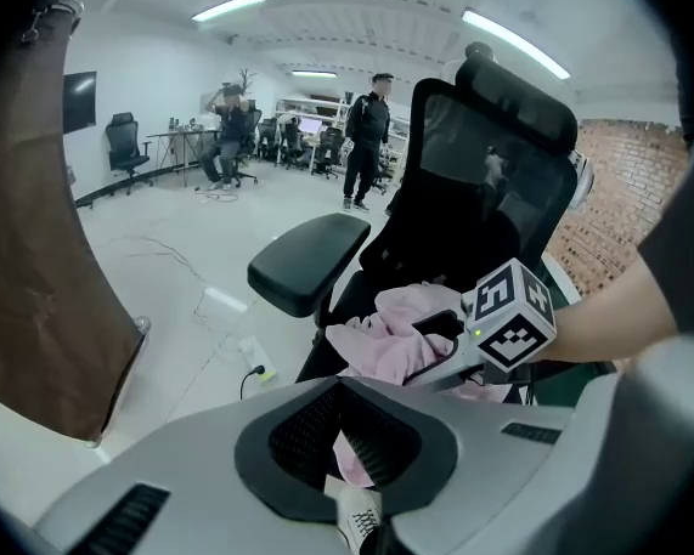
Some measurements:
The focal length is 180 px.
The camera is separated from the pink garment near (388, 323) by 33 cm.
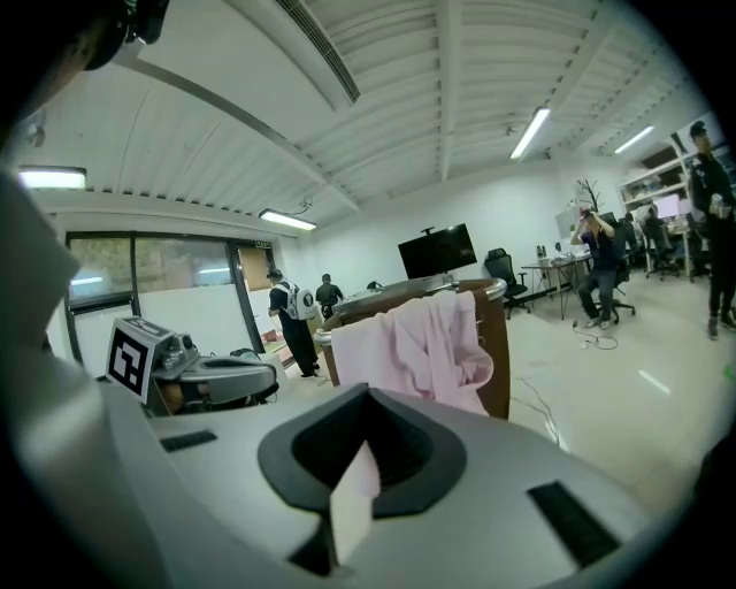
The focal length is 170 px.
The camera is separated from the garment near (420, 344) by 27 cm.
